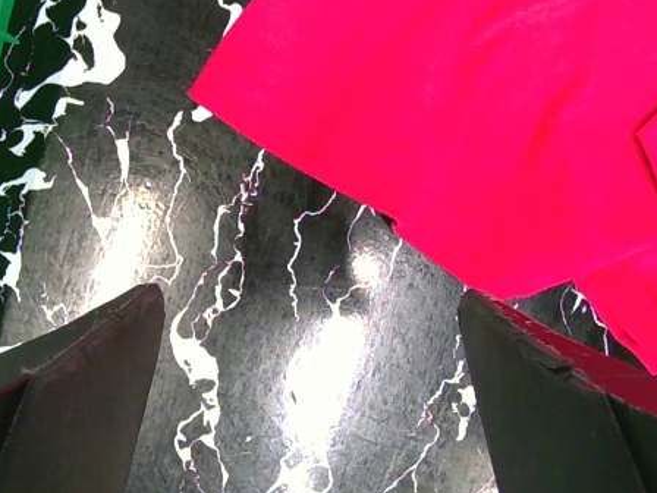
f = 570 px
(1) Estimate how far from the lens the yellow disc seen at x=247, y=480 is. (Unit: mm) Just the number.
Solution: Yellow disc not found
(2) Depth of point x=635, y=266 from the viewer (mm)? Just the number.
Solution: 253
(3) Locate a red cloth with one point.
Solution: x=493, y=81
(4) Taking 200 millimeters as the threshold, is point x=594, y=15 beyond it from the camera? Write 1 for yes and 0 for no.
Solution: 1
